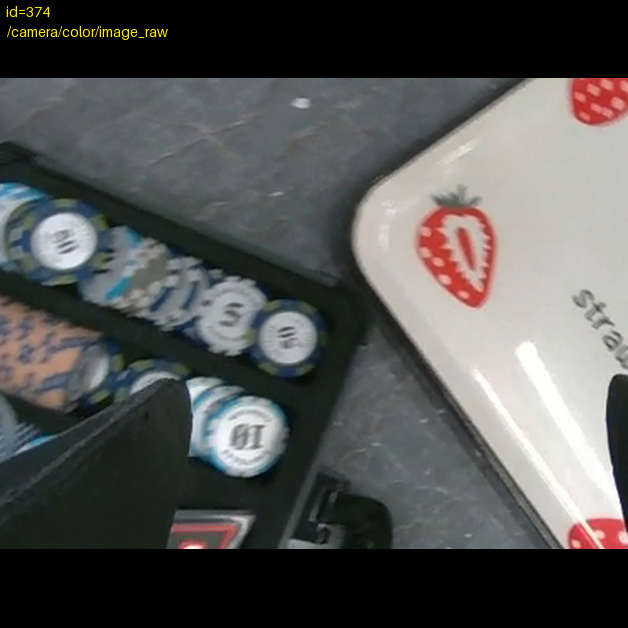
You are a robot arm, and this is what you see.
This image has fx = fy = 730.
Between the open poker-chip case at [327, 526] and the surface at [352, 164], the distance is 20 cm.
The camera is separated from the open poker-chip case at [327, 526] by 37 cm.
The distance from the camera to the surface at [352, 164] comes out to 42 cm.
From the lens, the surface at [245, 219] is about 42 cm away.
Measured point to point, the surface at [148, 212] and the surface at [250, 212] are 7 cm apart.
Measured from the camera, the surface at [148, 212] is 36 cm away.
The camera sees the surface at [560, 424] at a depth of 40 cm.
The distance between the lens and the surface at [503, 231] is 41 cm.
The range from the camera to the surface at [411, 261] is 41 cm.
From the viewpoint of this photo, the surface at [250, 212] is 42 cm away.
